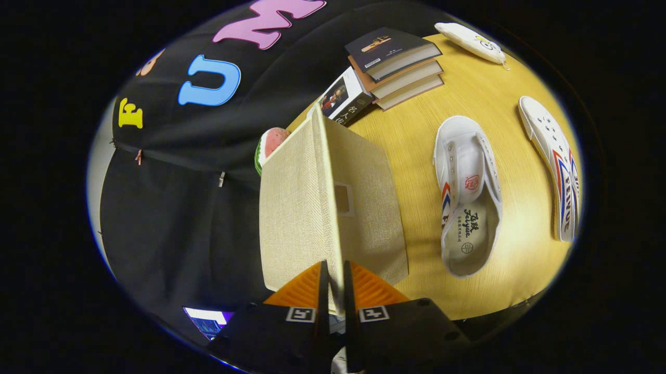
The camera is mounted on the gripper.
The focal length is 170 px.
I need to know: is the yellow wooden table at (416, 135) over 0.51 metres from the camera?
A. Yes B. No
B
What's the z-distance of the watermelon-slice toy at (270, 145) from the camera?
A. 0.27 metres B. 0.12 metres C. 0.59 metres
C
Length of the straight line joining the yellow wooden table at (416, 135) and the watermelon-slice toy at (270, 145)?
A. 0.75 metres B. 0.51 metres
B
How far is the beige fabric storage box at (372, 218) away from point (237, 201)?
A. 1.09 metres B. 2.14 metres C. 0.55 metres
A
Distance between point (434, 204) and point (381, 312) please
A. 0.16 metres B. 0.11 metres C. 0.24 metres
C
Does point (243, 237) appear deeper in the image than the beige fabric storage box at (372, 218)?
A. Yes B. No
A
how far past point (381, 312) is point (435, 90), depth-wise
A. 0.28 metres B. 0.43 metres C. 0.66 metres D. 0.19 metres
D
